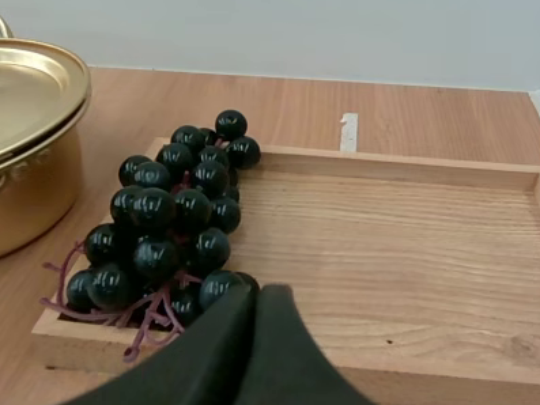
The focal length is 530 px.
Of the two, the point at (407, 315) and the point at (34, 230), which is closest to the camera?
point at (407, 315)

What is the depth value of the point at (279, 254), in inches?
11.6

camera to the point at (10, 113) distance pls
Use inches.
11.7

What's nearer the camera in this picture, the point at (503, 373) or the point at (29, 2)?
point at (503, 373)

From the camera, how far is the point at (403, 57), in inches?
17.7

